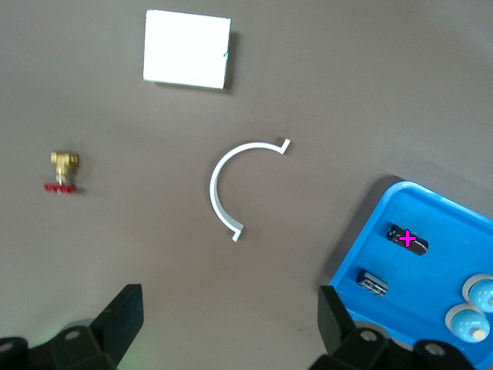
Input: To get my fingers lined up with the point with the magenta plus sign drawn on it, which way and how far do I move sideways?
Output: Should be 27.7 centimeters to the right.
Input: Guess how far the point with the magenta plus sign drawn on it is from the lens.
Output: Depth: 50.1 centimeters.
